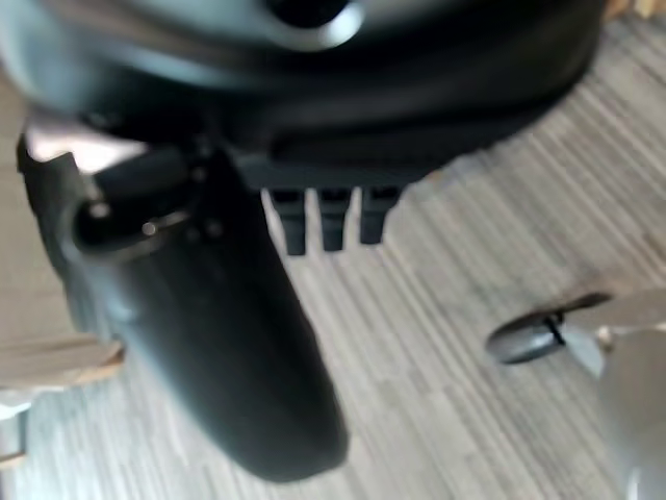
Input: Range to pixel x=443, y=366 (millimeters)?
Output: 612
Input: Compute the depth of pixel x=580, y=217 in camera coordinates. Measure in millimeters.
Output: 531
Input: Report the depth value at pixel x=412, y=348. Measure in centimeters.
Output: 64.4
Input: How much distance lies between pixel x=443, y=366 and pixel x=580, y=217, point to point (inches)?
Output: 13.9
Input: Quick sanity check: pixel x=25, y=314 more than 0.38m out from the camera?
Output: yep
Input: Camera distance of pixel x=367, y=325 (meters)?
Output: 0.695
